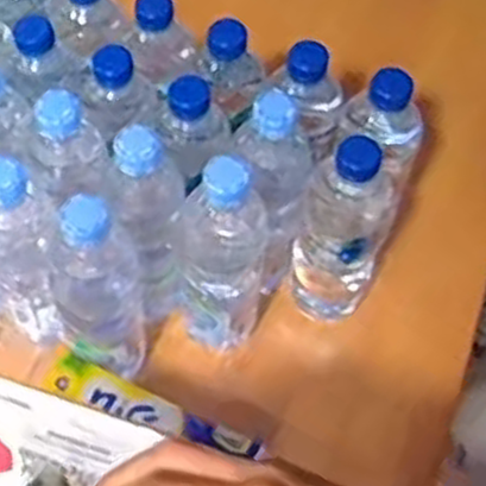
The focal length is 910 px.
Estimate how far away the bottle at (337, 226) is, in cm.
74.1
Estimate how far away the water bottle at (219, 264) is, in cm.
71.2
